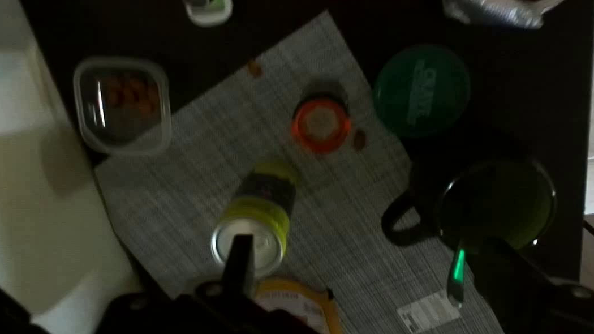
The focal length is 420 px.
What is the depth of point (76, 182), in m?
0.436
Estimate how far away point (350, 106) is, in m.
0.398
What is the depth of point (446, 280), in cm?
46.6
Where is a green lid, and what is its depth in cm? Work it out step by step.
Location: (422, 81)
Opposite edges: (373, 91), (469, 91)
Apparent span = 469 - 373 = 96 px
Actual span ≈ 8.6 cm
Distance from the camera = focal length * actual span / apparent span = 420 * 8.6 / 96 = 37.6 cm
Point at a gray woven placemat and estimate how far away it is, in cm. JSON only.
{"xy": [168, 190], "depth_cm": 45.6}
